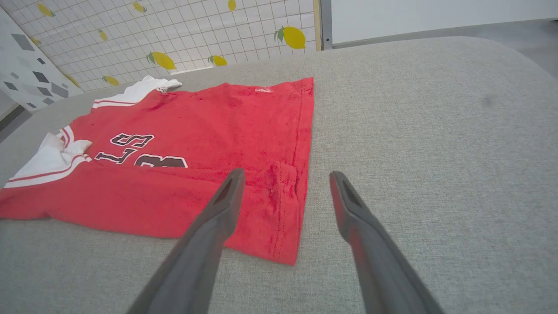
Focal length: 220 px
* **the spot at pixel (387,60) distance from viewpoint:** 13.2 inches.
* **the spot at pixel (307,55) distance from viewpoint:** 16.1 inches.
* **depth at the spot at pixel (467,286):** 5.8 inches.
